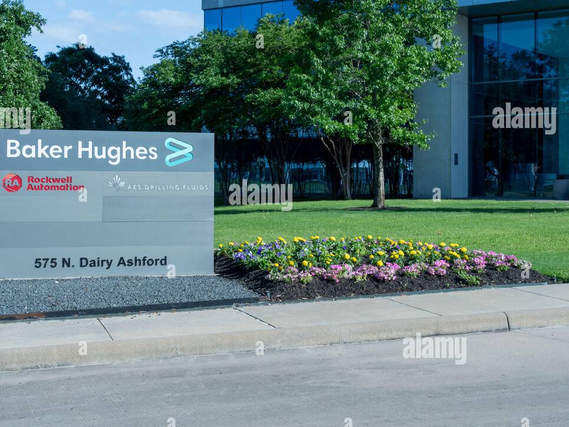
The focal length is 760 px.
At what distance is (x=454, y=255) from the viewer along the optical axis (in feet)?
39.7

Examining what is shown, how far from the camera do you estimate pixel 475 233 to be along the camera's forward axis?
17.7m

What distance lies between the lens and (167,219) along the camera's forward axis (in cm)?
1147

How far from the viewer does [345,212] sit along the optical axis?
84.1ft

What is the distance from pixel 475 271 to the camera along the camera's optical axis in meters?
11.8

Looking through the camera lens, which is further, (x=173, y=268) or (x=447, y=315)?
(x=173, y=268)

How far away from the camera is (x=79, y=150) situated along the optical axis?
36.1 ft

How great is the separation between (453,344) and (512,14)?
1191 inches

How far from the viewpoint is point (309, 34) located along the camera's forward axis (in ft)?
89.2

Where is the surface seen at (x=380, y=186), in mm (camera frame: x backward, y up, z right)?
(-27828, 1004, 3520)

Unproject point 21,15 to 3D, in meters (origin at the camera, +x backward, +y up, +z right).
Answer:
(-22.07, 5.83, -7.74)

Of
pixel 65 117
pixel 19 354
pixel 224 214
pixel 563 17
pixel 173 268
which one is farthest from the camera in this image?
pixel 65 117

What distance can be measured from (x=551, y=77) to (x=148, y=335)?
99.2ft

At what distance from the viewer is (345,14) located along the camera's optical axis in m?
26.4

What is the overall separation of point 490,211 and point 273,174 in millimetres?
20538

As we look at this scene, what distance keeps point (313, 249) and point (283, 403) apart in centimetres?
598

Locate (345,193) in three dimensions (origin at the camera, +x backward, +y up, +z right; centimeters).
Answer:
(-3841, 100, 310)

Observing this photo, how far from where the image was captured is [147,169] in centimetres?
1133

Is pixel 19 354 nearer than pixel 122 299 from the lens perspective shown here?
Yes

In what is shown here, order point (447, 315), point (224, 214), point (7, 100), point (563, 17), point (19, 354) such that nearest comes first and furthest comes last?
point (19, 354) < point (447, 315) < point (7, 100) < point (224, 214) < point (563, 17)

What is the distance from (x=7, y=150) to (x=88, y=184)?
4.05 ft

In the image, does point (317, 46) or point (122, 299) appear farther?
point (317, 46)

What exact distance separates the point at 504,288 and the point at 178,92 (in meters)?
28.2
